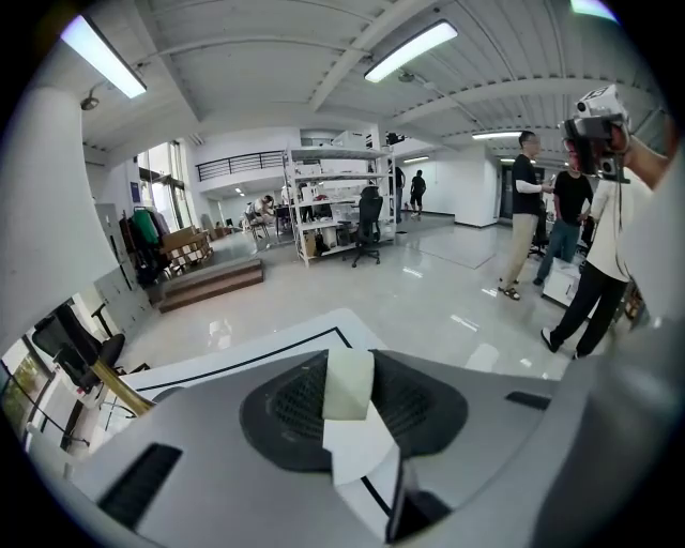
**What distance is point (341, 156) from the camera at? Answer in feet. A rough figure will do.**
9 feet

**Q: distance between point (292, 294) and point (377, 301)? Answer in feet. A rough figure will do.**
3 feet

**Is point (406, 276) farther from the camera than point (208, 265), or is it the other way around?**
Point (208, 265)

**Can you tell how much farther the camera is from point (409, 170) than from point (470, 304)? Answer in feet. A rough figure will do.**
15 feet

**closest to cam between point (377, 301) and point (292, 294)?**
Point (377, 301)

**What distance is there between point (409, 170) and point (470, 304)? Answer in feet. A rough figure will do.**
22 feet

